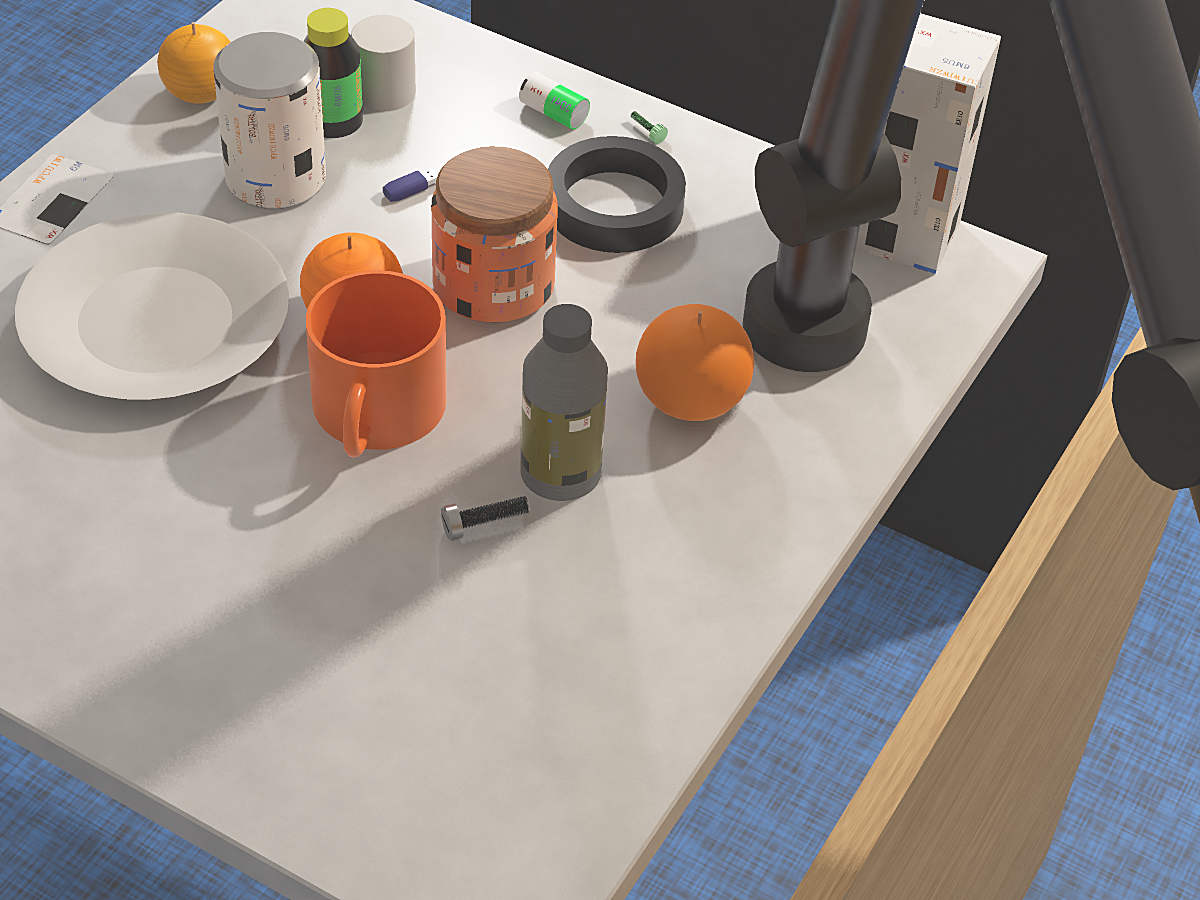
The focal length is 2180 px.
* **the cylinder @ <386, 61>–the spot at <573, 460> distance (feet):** 1.4
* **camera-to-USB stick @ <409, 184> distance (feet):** 5.3
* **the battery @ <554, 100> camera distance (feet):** 5.5
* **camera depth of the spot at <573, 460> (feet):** 4.6
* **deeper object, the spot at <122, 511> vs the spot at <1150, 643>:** spot at <1150, 643>
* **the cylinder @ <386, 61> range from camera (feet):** 5.4
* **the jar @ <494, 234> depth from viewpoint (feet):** 4.8
